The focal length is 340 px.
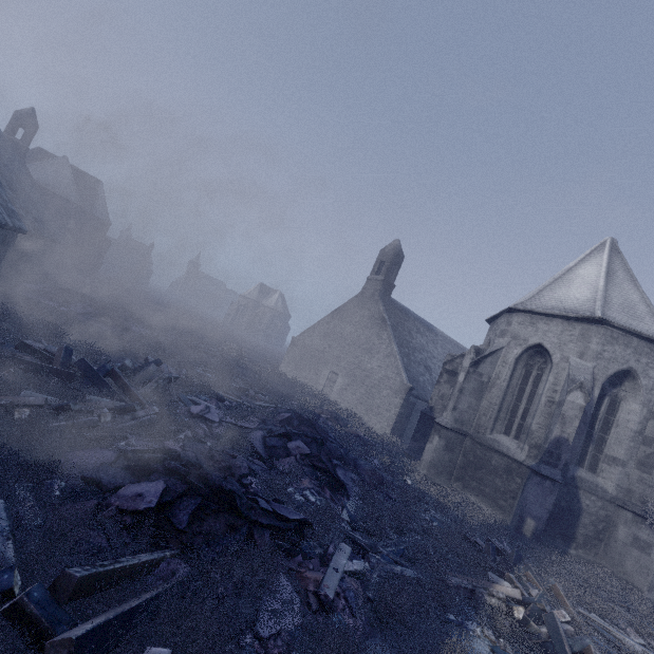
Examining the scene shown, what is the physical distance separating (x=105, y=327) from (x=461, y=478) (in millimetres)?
17075

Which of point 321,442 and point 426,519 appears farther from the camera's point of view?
point 321,442

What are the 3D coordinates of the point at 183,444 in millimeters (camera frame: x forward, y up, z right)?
(6486, -2258, -2748)

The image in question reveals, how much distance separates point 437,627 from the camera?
469 centimetres

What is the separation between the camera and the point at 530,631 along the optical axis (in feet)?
16.9

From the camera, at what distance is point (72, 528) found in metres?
3.39

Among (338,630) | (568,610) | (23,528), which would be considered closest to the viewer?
(23,528)

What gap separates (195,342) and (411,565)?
2062 centimetres

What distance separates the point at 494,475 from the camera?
11644mm

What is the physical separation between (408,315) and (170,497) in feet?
80.6

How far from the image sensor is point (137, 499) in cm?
400

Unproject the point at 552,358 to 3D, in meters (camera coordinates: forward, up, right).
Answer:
(11.74, -1.13, 7.87)

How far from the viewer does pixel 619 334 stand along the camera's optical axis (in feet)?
36.0

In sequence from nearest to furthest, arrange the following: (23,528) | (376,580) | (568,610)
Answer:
(23,528), (376,580), (568,610)

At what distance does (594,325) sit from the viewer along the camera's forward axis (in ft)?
36.7

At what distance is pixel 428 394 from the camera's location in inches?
836

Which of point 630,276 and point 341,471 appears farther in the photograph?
point 630,276

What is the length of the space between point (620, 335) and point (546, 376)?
8.30ft

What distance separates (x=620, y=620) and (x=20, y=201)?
23.7 meters

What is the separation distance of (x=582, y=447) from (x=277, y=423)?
10.2 meters

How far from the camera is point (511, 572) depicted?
6.93 m

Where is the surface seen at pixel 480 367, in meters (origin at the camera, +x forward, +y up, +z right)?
(12.82, -1.55, 5.85)
